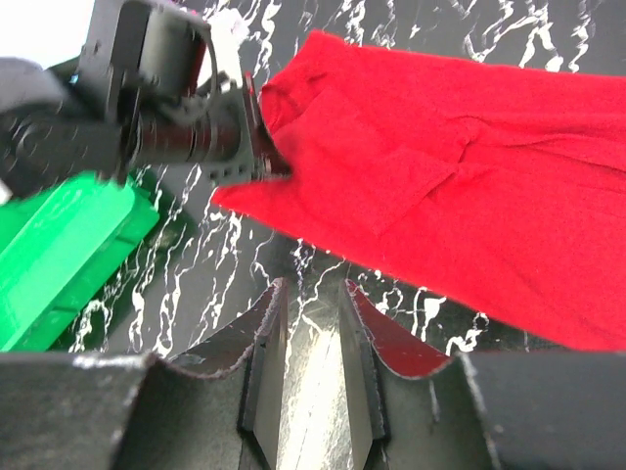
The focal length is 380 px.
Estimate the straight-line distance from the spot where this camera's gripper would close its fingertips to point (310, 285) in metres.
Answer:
0.264

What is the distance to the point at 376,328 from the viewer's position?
0.095 meters

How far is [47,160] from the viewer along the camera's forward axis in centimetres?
22.7

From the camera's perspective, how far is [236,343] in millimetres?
87

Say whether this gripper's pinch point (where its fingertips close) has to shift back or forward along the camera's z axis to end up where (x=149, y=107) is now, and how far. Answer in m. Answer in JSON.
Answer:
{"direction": "forward", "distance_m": 0.123}

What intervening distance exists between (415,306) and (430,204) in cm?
10.1

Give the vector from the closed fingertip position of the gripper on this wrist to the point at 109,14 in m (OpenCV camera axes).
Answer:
(-0.126, -0.157, 0.083)

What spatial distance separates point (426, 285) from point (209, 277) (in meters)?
0.255

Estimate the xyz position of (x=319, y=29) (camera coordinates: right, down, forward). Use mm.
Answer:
(3, -280, 509)

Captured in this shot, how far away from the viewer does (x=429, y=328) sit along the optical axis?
1.161 ft

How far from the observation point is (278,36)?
1.757 feet

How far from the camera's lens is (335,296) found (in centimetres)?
39.7

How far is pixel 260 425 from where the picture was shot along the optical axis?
78mm

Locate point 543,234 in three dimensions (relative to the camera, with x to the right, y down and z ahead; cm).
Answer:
(19.7, -0.4, 33.1)

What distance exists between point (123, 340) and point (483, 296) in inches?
16.94

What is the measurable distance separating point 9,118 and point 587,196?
16.51 inches

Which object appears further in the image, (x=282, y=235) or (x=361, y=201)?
(x=282, y=235)

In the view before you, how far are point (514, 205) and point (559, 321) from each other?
0.349ft

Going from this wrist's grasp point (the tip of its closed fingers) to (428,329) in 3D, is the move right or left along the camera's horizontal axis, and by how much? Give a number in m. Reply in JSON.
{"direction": "right", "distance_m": 0.105}

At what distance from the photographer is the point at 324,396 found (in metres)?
0.373

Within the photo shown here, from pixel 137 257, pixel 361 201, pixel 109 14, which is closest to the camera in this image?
pixel 109 14

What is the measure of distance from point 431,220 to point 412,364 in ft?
1.040

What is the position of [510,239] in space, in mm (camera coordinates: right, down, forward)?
(172, 0, 340)

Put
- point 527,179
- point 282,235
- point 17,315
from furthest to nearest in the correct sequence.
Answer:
point 17,315
point 282,235
point 527,179

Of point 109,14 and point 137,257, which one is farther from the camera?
point 137,257

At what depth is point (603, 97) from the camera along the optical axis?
0.340 m
